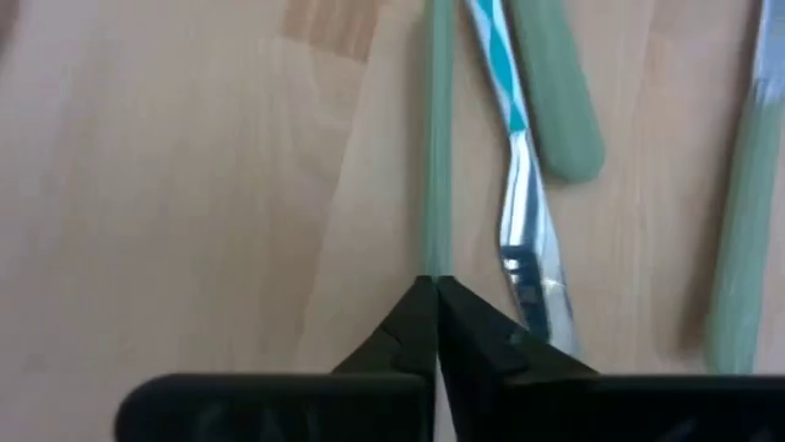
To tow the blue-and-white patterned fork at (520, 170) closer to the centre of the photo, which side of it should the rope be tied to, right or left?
Left.

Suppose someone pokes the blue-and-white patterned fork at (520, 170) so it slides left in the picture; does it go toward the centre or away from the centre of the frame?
Toward the centre.

